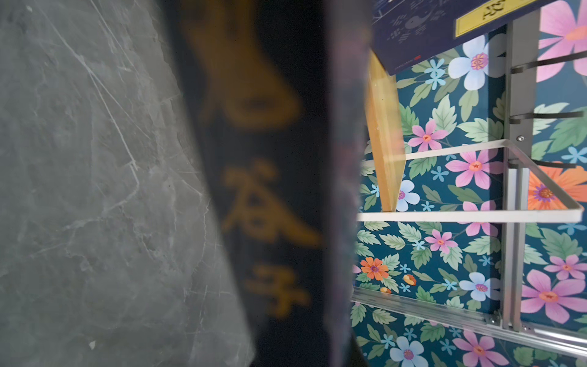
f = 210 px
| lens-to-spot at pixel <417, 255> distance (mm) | 581 |
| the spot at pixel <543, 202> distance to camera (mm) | 409 |
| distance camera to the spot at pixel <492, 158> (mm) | 423 |
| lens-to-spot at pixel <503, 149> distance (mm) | 409 |
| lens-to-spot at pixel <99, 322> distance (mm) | 179 |
